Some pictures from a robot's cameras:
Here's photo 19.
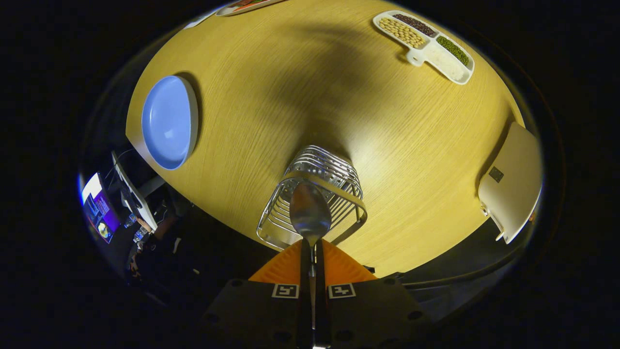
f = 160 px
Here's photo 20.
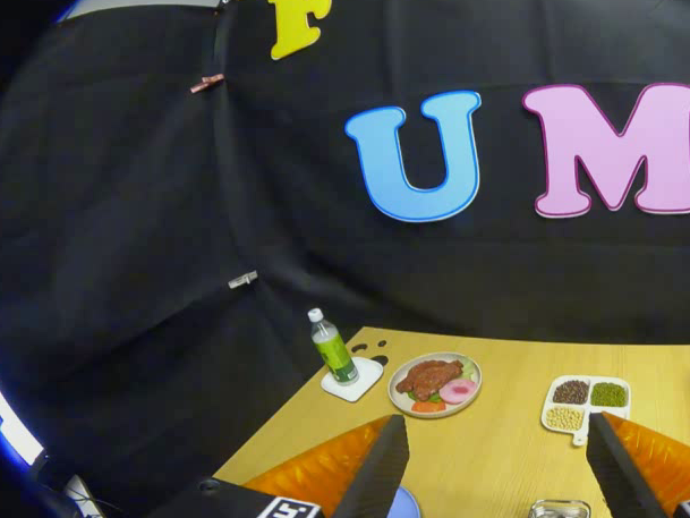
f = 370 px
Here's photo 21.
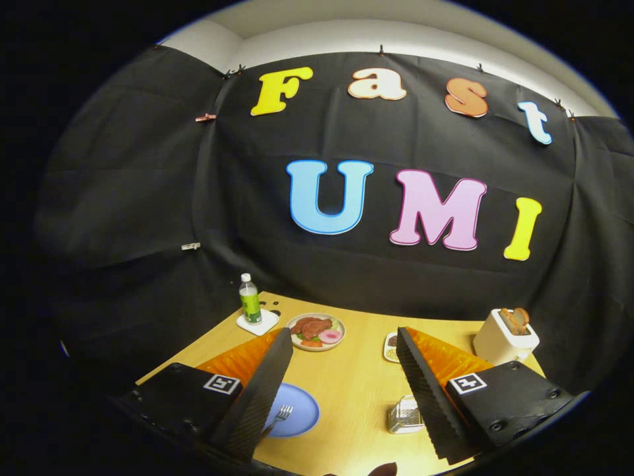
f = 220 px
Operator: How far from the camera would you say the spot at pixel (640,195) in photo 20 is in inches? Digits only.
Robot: 21.3
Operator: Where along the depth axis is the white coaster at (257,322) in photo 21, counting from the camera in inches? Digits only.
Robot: 27.8
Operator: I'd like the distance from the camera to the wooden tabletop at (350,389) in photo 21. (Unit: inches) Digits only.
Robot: 15.9
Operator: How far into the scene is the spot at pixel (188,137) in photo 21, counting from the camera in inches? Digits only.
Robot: 33.3
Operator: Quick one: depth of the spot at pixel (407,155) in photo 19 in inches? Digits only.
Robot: 6.7
